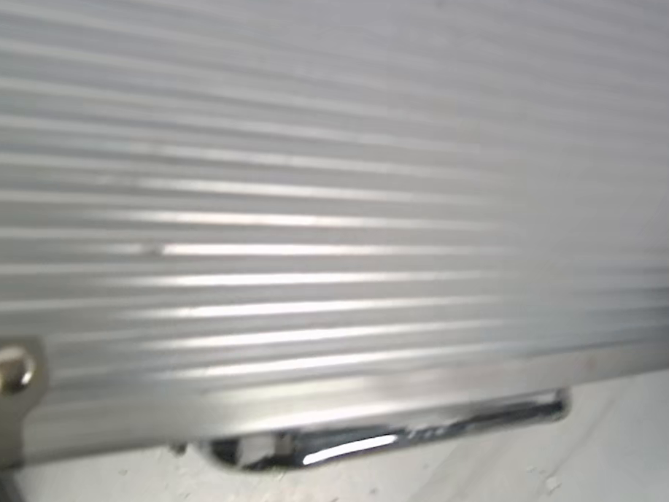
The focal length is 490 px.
### How far from the camera would you say the spot at 351,79 is? Use a full sentence.
The z-distance from the camera to the spot at 351,79 is 9.8 cm.

### How far away does the spot at 130,190 sit from the point where this was shot? Use a full sentence.
The spot at 130,190 lies at roughly 7.4 cm from the camera.

### In this image, which is closer: the spot at 472,0 or the spot at 235,499? Use a full sentence.
Looking at the spot at 472,0 and the spot at 235,499, the camera sits closer to the spot at 472,0.

### what is distance of the spot at 609,199 to the camera
Use a full sentence.
The image puts the spot at 609,199 at a depth of 13.9 cm.

### I want to know how far the spot at 467,136 is from the camera. Use a full sentence.
Looking through the camera, the spot at 467,136 is about 11.4 cm away.

### What is the Euclidean distance between the spot at 235,499 and the spot at 351,79? Use a full sentence.
Measured point to point, the spot at 235,499 and the spot at 351,79 are 11.5 cm apart.

### Determine whether the spot at 365,240 is located at a distance greater than 5 cm from the camera. Yes or no?
Yes

